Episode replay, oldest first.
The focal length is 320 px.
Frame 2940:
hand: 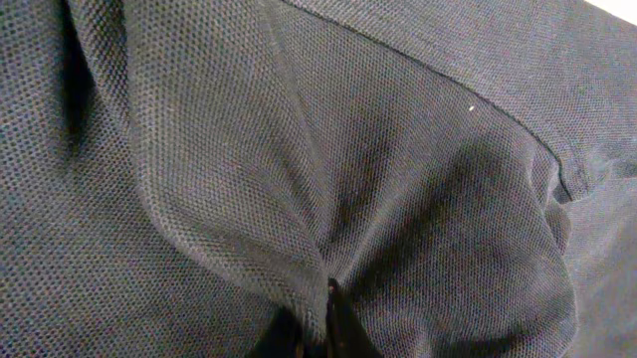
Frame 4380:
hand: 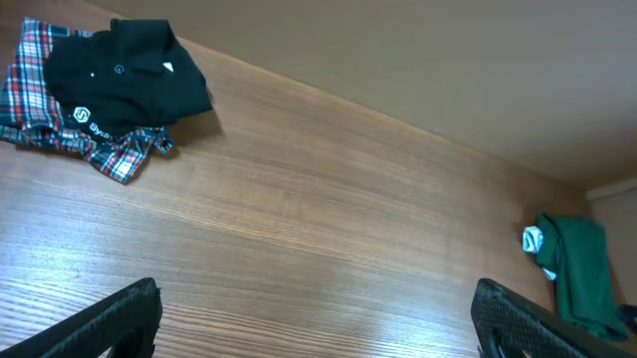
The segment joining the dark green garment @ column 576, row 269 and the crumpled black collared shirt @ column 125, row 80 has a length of 98.6cm.
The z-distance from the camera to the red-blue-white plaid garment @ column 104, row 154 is 47.4cm.
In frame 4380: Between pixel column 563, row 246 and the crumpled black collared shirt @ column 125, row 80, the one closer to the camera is the crumpled black collared shirt @ column 125, row 80.
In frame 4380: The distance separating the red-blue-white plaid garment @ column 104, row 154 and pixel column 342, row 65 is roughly 47.0cm.
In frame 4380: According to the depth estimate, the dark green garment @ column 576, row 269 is 73.7cm from the camera.
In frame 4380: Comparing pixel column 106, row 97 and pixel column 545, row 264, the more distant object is pixel column 545, row 264.
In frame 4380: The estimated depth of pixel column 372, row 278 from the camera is 58.8cm.
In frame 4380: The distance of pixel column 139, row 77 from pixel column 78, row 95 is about 8.4cm.
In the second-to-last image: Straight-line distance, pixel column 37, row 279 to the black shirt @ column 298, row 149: 7.2cm.
